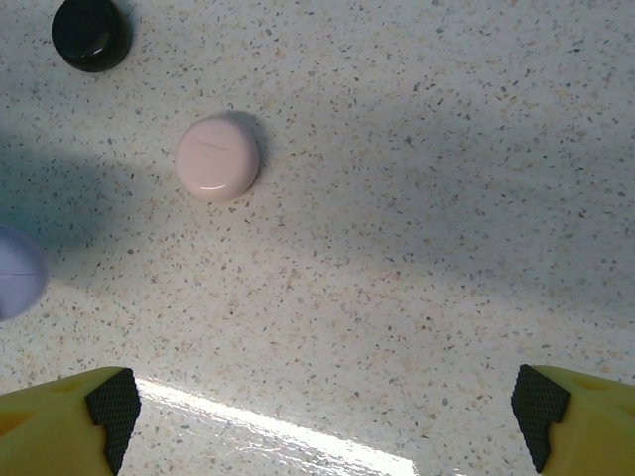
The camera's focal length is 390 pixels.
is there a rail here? No.
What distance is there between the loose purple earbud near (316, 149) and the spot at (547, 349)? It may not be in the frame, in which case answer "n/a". n/a
Estimate the true distance between the pink case near (216, 158) and the spot at (580, 21). It may not be in the frame, in which case answer "n/a". 215 mm.
Locate a black case and estimate the distance from the camera (mm). It may not be in the frame, in which case answer "n/a". (92, 33), 240 mm
